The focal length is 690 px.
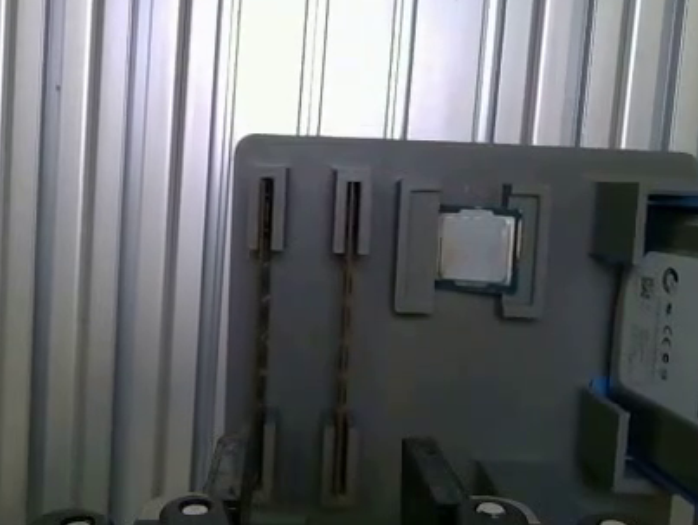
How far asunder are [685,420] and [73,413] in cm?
25.4

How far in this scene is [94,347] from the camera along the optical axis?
307 millimetres

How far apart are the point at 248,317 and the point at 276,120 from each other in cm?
8.9

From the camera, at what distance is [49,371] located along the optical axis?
1.006ft

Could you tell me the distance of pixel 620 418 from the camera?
0.942 ft

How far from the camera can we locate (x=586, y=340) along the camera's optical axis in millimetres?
317

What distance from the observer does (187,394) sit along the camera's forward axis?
31.2 cm

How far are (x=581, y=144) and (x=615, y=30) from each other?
0.052 m

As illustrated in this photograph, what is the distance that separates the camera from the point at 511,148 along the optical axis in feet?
1.004

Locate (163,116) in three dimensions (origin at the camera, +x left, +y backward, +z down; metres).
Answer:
(0.083, -0.299, -0.065)

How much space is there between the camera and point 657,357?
278mm

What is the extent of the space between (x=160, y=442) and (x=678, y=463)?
214mm

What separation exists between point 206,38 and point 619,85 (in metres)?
0.184

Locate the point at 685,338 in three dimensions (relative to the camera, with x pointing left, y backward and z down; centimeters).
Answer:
(-12.1, -26.1, 2.7)

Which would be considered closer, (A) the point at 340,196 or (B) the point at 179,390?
(A) the point at 340,196

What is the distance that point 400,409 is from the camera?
1.029 feet

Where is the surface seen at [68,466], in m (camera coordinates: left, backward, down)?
(0.132, -0.312, 0.096)

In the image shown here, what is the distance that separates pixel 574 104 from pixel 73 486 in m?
0.289

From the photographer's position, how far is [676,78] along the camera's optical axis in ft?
1.035
